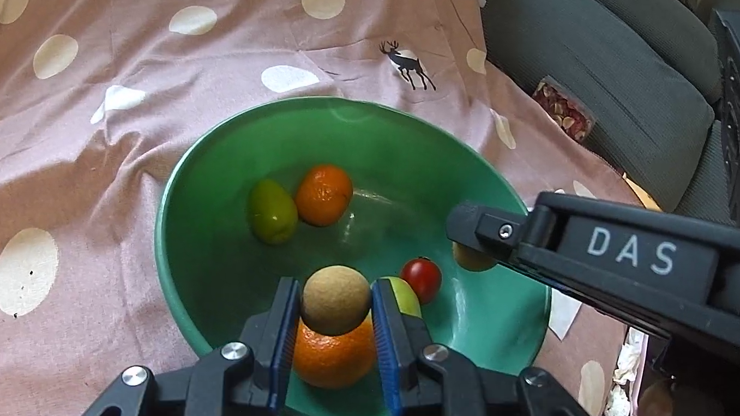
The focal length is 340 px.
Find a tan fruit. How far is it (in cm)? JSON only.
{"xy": [336, 295], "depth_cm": 10.8}
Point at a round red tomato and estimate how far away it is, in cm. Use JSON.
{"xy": [421, 272], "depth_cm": 20.6}
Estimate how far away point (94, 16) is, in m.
0.306
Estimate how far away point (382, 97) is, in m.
0.399
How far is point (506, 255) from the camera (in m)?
0.103
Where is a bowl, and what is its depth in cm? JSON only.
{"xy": [409, 172], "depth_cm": 25.0}
